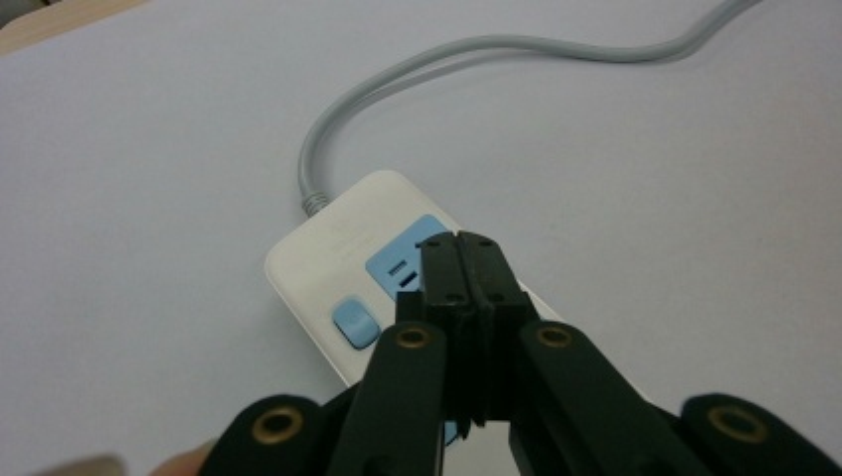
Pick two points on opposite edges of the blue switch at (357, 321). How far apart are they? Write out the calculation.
True size ≈ 1.2 cm
Endpoints: (342, 334), (368, 312)
Apparent size = √((368 - 342)² + (334 - 312)²) = 34 px
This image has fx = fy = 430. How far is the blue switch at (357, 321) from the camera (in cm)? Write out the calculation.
Depth = focal length × true size / apparent size = 430 × 1.2 / 34 = 15.2 cm
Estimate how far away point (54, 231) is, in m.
0.228
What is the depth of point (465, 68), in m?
0.251
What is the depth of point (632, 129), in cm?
21.9
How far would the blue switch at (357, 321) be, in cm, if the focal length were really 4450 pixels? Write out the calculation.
Depth = focal length × true size / apparent size = 4450 × 1.2 / 34 = 157.1 cm
